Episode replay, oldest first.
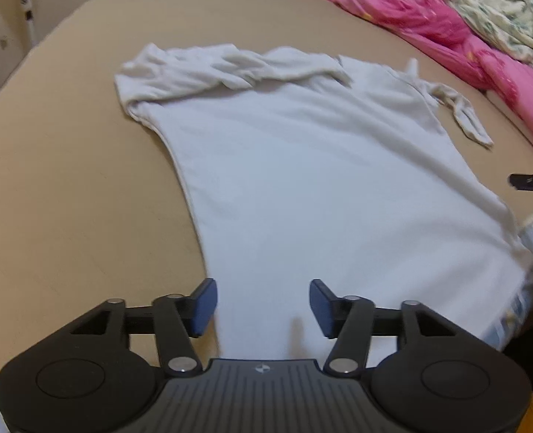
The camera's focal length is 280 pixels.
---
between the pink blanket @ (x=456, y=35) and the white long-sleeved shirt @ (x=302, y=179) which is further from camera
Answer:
The pink blanket
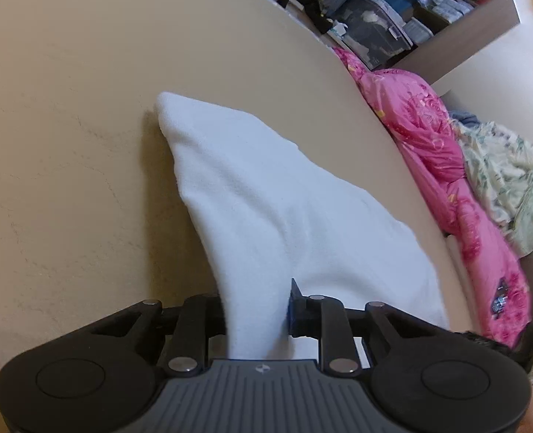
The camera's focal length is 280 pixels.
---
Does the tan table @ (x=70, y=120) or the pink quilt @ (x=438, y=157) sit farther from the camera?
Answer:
The pink quilt
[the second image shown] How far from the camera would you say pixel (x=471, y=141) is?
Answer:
42.1 inches
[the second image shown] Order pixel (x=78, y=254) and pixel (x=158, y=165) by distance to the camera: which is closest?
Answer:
Pixel (x=78, y=254)
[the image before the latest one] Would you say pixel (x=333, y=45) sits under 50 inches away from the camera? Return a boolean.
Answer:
True
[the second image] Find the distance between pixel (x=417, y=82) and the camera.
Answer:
47.0 inches
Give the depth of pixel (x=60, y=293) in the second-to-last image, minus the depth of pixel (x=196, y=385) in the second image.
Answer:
4.6 inches
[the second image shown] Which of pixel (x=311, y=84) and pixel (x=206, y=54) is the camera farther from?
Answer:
Pixel (x=311, y=84)
